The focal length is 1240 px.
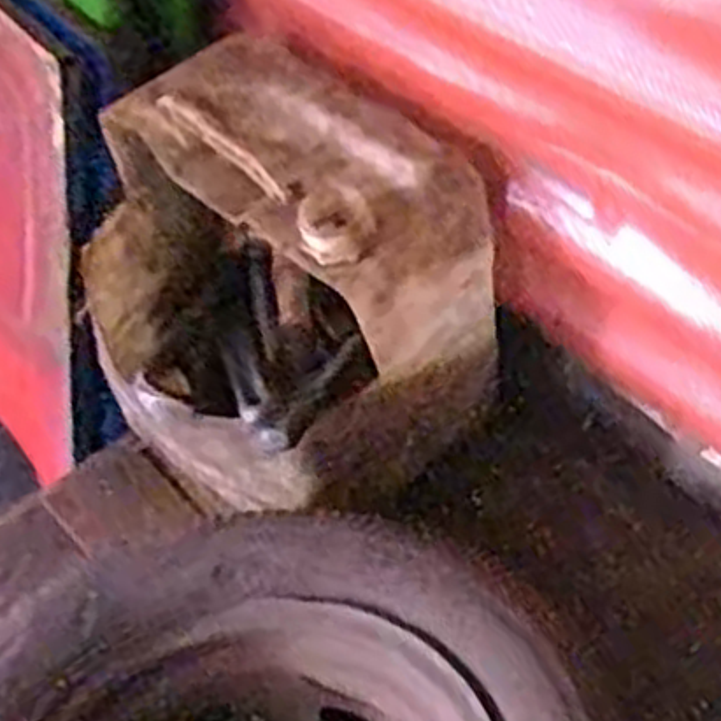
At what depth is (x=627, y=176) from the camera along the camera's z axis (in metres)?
0.869

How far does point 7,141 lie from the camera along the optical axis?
119.9cm

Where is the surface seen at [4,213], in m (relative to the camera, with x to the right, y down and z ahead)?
(-0.338, -0.139, 1.277)

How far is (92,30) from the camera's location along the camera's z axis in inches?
45.32

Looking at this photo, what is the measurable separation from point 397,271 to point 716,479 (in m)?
0.317

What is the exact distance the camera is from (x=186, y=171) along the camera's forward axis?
99.2cm

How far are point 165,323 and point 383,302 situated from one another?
11.78 inches

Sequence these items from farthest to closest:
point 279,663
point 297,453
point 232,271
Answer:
point 232,271 → point 297,453 → point 279,663

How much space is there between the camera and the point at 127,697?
83.9cm

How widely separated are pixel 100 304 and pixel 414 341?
31.4 cm

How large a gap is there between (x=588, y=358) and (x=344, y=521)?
0.779 ft

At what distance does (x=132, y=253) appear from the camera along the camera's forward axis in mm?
1068

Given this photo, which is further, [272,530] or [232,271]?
[232,271]

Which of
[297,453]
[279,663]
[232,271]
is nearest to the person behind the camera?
[279,663]

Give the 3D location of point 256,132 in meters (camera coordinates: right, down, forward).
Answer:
(-0.076, -0.173, 0.990)

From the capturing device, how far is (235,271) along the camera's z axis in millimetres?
1091

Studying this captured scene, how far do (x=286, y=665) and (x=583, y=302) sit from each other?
357 millimetres

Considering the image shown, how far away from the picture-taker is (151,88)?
97.2cm

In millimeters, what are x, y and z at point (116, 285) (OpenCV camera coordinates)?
(-200, -61, 1086)

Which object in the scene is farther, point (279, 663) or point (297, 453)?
point (297, 453)

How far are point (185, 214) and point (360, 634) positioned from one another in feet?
1.247

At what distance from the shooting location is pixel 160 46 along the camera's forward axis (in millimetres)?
1153
